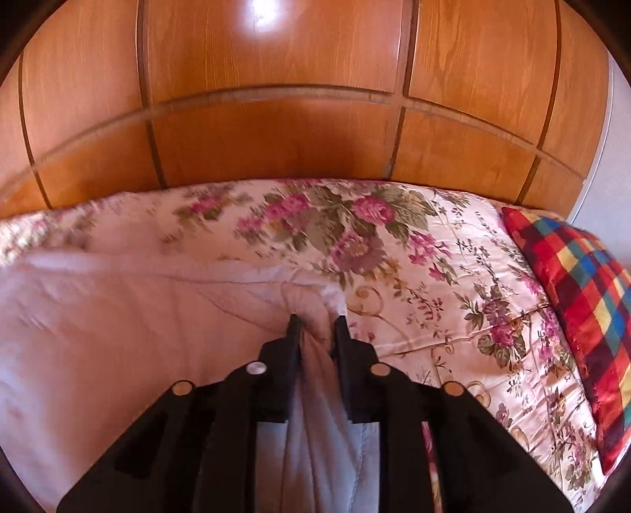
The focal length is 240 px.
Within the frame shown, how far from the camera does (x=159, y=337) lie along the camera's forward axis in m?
0.145

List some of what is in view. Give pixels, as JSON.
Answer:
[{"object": "plaid pillow", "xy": [583, 284]}]

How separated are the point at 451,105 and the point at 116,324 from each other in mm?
516

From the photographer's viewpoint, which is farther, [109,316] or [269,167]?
[269,167]

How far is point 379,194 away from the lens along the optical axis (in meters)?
0.322

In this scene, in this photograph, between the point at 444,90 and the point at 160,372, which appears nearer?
the point at 160,372

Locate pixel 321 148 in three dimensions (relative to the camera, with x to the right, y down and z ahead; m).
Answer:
(0.012, -0.179, 0.349)

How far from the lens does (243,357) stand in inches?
5.70

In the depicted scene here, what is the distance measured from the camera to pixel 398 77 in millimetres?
264

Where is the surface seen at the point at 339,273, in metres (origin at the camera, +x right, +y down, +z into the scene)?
(0.024, 0.009, 0.230)

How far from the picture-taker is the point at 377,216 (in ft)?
0.961

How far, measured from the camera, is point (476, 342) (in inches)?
7.11

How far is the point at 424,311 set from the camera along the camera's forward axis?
0.204 metres

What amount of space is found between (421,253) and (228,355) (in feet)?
0.733

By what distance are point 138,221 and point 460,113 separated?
525 millimetres

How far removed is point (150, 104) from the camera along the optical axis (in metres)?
0.250

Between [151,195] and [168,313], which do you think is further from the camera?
[151,195]

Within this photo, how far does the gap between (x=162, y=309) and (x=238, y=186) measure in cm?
22.0
